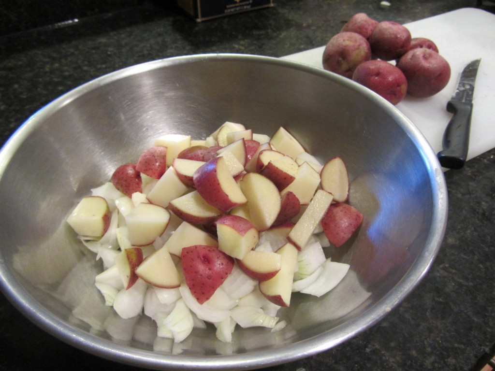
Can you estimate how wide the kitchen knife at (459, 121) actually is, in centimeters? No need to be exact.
Roughly 2 centimeters.
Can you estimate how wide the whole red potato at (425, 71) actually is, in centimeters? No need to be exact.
Roughly 7 centimeters.
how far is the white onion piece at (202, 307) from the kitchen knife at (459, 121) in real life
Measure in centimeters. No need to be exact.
Roughly 39 centimeters.
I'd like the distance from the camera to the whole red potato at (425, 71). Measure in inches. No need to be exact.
Roughly 26 inches.
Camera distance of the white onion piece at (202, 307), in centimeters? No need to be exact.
Roughly 46 centimeters.
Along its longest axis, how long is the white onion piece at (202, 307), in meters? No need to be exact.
Roughly 0.05 meters.
